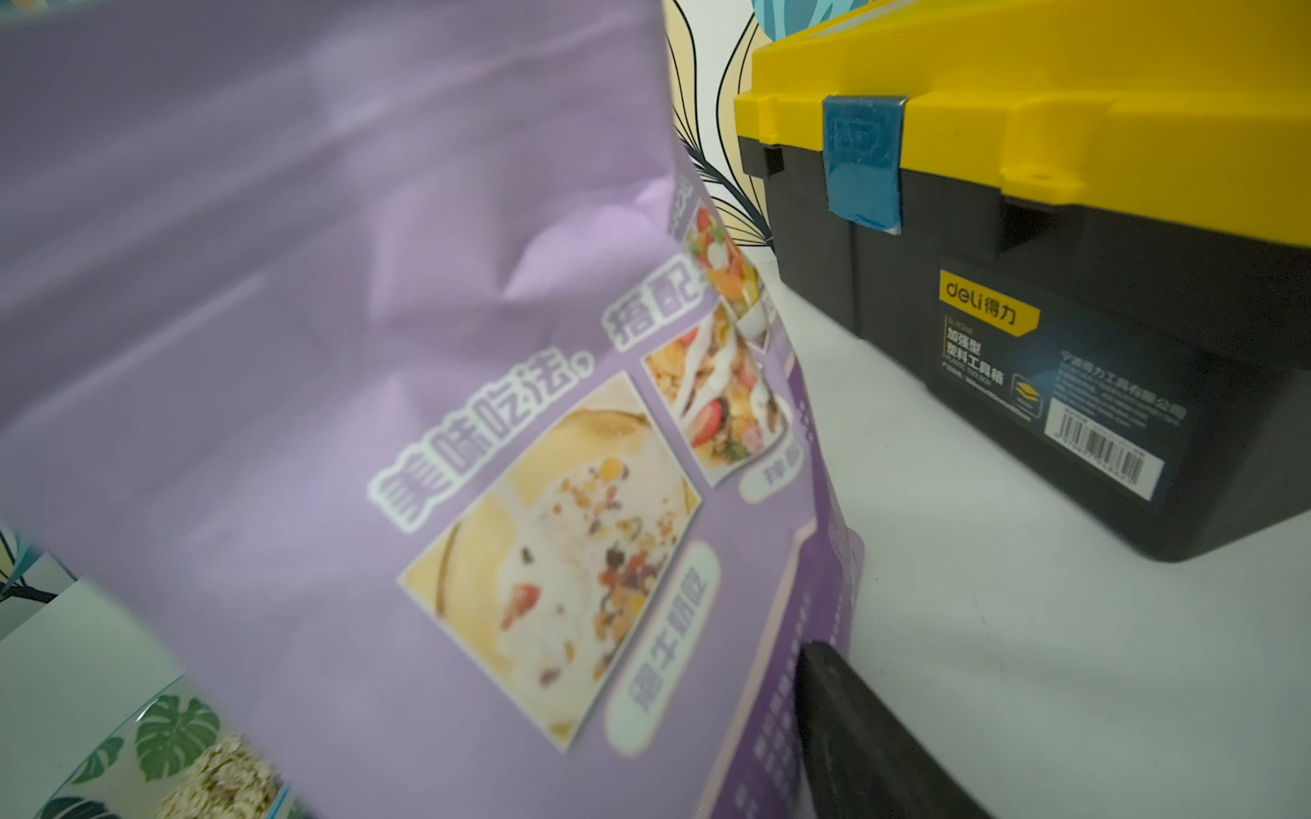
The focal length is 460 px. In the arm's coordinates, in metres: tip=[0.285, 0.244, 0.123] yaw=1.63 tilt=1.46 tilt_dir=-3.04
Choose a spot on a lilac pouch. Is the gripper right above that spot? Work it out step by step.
Lilac pouch: pixel (407, 424)
Spot straight below the gripper: (647, 665)
Offset right in the picture ≈ -0.007 m
Offset up in the picture ≈ -0.010 m, after correcting for the viewing angle (in raw pixels, the point is above the landing spot)
Picture right, in the arm's axes = (cos(yaw), sin(yaw)) = (cos(1.63), sin(1.63)) = (-0.059, 0.998)
Picture up, in the arm's axes = (-sin(yaw), cos(yaw)) = (-0.998, -0.059)
Move = offset right * picture right + offset up * picture up = -0.007 * (-0.059, 0.998) + (-0.010) * (-0.998, -0.059) = (0.010, -0.006) m
Goal = tip + move = (0.285, 0.244) + (0.010, -0.006) = (0.295, 0.238) m
Length of the move = sqrt(0.010^2 + (-0.006)^2) = 0.012 m
Lined up (within 0.02 m)? 0.012 < 0.02, so yes
